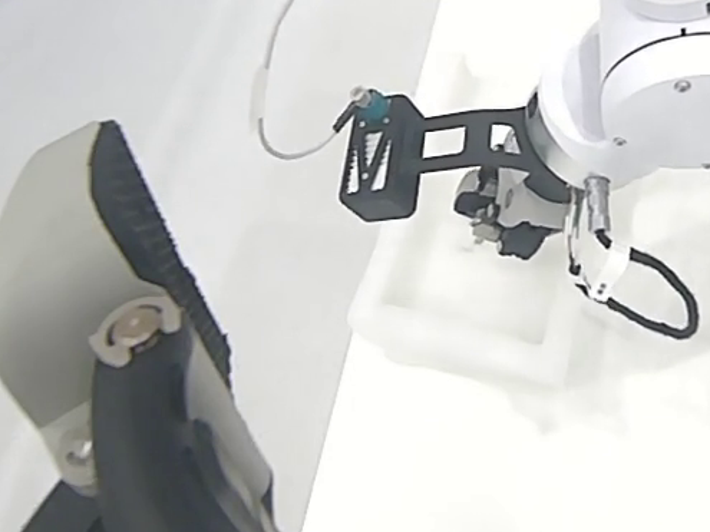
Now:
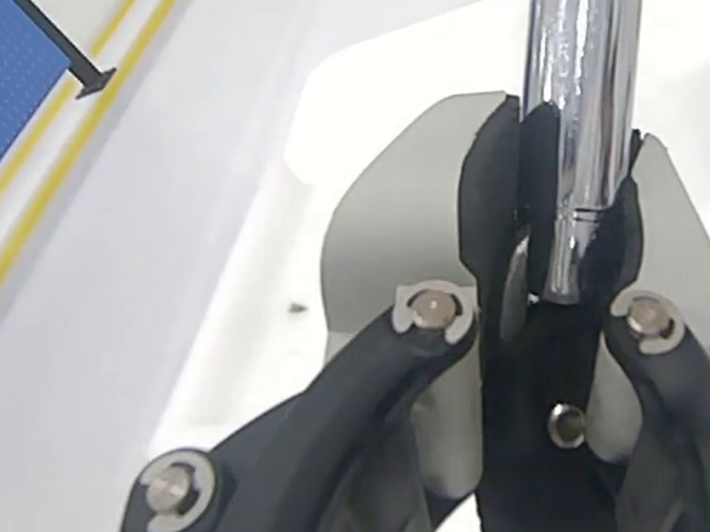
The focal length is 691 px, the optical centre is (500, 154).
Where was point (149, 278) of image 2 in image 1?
[150, 27]
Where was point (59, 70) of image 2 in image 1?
out of view
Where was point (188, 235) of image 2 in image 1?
out of view
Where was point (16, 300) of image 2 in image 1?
out of view
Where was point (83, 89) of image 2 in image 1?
out of view
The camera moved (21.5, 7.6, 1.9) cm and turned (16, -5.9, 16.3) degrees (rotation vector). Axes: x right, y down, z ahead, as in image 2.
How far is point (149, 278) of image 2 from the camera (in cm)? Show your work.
Same point in image 1: (150, 27)
Lens distortion: small
With the camera's turn undone = (150, 27) rotated by (-16, 5.9, -16.3) degrees = (239, 310)
Parallax in x = 239 - 149 = 90 px
Pixels from centre = 239 - 500 = -261 px
Depth = (focal length × move right - pixels from centre × move ahead) / parallax = (691 × 21.5 - (-261) × 1.9) / 90 = (14856.5 - (-495.9)) / 90 = 15352.4 / 90 = 170.6 cm
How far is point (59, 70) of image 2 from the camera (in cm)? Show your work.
Same point in image 1: out of view, so can't triangulate
Depth ≈ 257.6 cm
